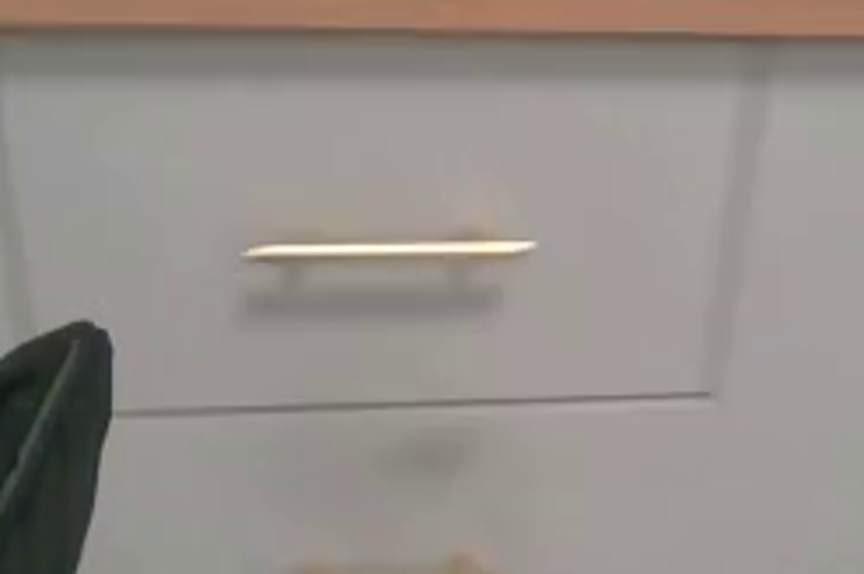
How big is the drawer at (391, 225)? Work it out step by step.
True span ≈ 36.7 cm
Opposite edges: (22, 225), (722, 225)
Apparent span = 722 - 22 = 700 px
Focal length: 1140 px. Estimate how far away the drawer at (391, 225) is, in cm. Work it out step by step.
Distance = focal length * true span / apparent span = 1140 * 36.7 / 700 = 59.8 cm
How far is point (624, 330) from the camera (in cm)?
64.6
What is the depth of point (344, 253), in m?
0.589
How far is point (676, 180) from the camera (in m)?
0.604
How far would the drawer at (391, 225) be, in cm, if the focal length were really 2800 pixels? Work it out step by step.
Distance = focal length * true span / apparent span = 2800 * 36.7 / 700 = 146.8 cm
